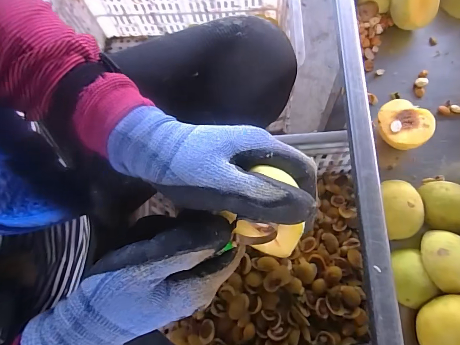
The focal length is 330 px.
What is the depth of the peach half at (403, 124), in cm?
37.6
